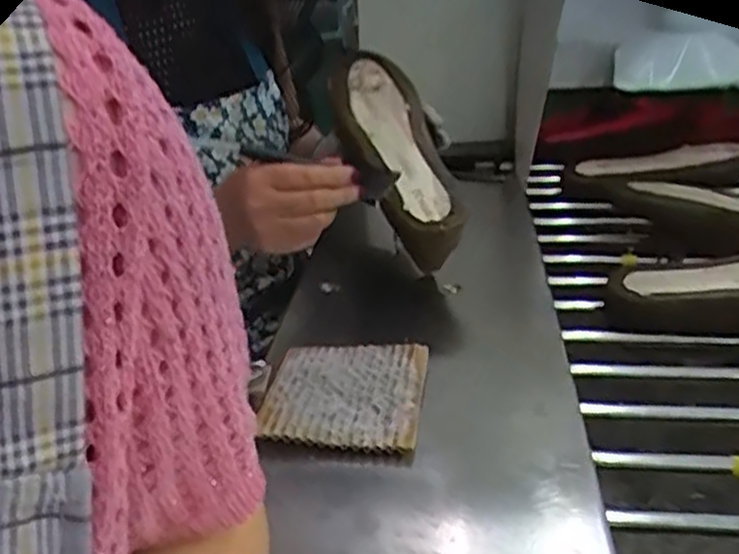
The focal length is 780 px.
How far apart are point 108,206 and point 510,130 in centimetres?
92.5

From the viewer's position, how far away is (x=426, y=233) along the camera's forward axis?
0.694 m

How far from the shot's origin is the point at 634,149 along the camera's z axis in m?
1.054

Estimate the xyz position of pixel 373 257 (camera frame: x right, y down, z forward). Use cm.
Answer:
(0.4, -2.3, 88.8)

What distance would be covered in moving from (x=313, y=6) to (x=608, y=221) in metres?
0.448

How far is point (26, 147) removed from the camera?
0.630ft

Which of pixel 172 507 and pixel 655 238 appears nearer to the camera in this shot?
pixel 172 507

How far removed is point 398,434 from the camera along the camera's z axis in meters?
0.519

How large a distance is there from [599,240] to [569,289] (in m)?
0.124

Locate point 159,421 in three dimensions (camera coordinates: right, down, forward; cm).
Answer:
(-7.1, 4.9, 26.1)

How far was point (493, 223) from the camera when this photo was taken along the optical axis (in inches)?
38.88

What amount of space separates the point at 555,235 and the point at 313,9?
1.316 feet

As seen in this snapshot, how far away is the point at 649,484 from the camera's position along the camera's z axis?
0.615 meters

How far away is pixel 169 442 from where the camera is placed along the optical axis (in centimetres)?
27.0

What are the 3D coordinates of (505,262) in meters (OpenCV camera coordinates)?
(0.159, -0.016, 0.910)

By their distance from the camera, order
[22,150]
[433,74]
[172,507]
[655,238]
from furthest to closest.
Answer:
[433,74], [655,238], [172,507], [22,150]

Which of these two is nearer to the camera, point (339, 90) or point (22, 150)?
point (22, 150)

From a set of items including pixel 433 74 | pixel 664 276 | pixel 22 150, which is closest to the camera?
pixel 22 150

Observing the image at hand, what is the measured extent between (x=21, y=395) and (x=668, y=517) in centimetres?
44.6

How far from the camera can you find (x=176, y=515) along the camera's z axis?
1.018 ft

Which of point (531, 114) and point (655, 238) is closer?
point (655, 238)

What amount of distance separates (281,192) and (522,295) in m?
0.328

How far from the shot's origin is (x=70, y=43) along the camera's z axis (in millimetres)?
208
